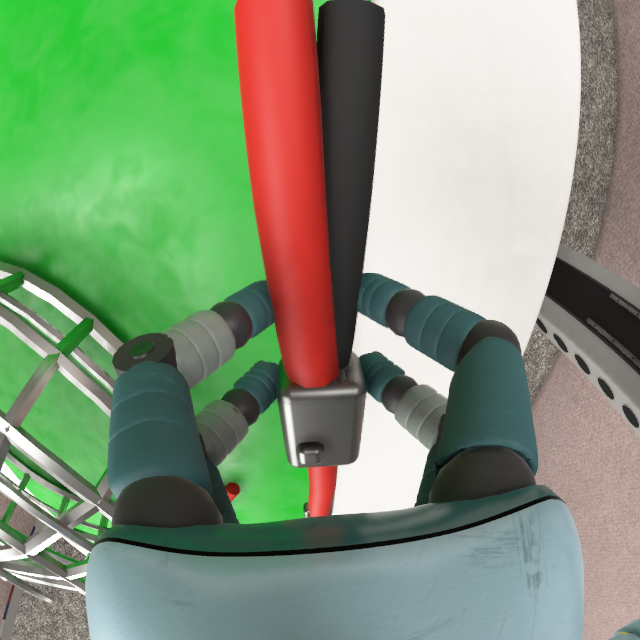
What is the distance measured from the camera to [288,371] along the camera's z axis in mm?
115

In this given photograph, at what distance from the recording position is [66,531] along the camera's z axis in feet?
0.50

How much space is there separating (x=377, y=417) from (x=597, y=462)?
1.54 metres

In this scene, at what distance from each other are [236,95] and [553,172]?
0.30 m

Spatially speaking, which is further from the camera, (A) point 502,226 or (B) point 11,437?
(A) point 502,226

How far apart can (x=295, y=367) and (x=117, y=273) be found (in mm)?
231

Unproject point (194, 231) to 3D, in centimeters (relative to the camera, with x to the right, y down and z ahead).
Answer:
(-10.2, -7.2, 24.0)

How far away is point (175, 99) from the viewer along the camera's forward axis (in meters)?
0.18

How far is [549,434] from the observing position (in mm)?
1420

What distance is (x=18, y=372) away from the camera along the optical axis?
0.29m

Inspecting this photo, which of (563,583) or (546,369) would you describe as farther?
(546,369)

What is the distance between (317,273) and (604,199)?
1699mm

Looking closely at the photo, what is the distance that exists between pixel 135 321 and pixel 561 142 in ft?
1.51

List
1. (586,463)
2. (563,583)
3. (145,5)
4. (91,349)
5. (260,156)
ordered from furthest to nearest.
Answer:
(586,463) > (91,349) > (145,5) > (260,156) > (563,583)

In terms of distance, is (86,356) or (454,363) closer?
(454,363)

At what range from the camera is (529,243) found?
27.5 centimetres

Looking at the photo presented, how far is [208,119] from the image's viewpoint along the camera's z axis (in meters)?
0.20

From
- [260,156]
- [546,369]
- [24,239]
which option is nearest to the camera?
[260,156]

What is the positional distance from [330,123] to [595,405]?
1.75m

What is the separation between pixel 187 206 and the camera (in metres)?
0.23

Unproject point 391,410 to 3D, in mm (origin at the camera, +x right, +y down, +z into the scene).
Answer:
(27, 34, 116)

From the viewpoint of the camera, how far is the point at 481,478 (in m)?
0.04

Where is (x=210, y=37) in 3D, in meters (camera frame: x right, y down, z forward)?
(-0.082, -0.211, 0.163)
